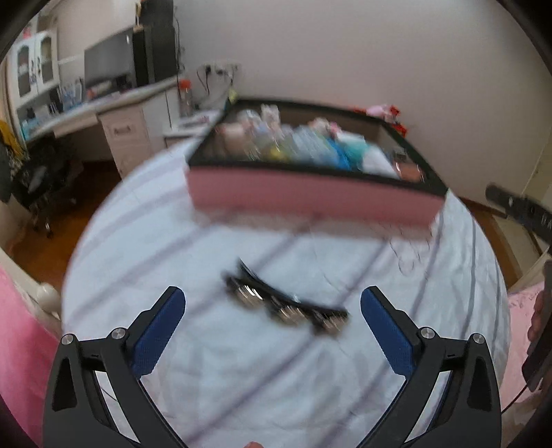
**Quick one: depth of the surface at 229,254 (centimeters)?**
17.1cm

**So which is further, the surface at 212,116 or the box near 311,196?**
The surface at 212,116

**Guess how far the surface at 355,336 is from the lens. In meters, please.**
0.127m

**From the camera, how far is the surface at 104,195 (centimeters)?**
128.7cm

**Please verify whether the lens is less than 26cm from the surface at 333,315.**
Yes

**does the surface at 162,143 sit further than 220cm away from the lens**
No

